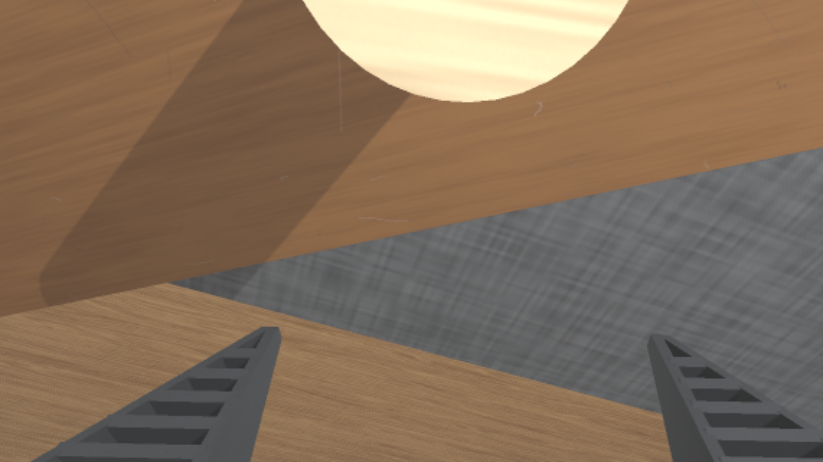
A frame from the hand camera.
Prompt: Left or right of the claw is the point at (185, 151)?
Response: left

Prompt: Advance the TCP 3.7 cm along its approach direction: would it remain short of the point at (806, 26)? Write 1 for yes and 0 for no.
Response: 1

Prompt: how much left or right till im lined up with the point at (799, 160)
In cm, please.
Response: right by 12

Prompt: For the next grasp on the point at (806, 26), shift left or shift right?
Response: right

Prompt: how far forward along the tool axis is the point at (185, 151) relative to the finger tips
In cm, please. Just the number.
Response: 8

Prompt: if the hand moves 20 cm straight ahead, does it still fall short of the point at (799, 160)
Write 1 for yes and 0 for no.
Response: 0

